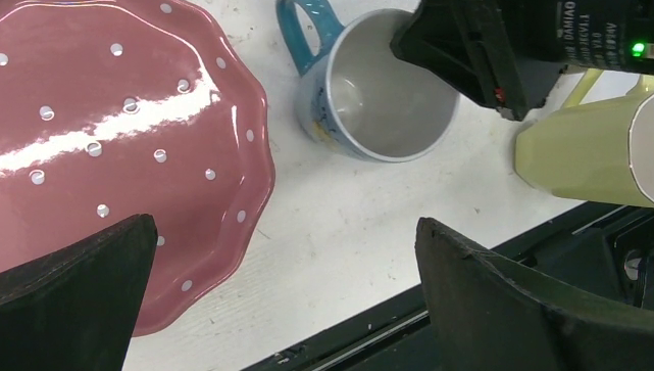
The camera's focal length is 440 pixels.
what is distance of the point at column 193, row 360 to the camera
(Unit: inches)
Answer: 11.9 in.
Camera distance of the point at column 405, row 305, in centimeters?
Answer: 37.3 cm.
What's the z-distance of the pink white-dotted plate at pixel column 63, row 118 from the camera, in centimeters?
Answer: 22.4 cm.
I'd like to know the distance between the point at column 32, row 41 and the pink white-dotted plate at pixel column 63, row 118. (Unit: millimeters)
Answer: 42 mm.
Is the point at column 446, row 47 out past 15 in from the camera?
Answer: Nope.
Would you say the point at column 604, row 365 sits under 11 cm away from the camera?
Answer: Yep.
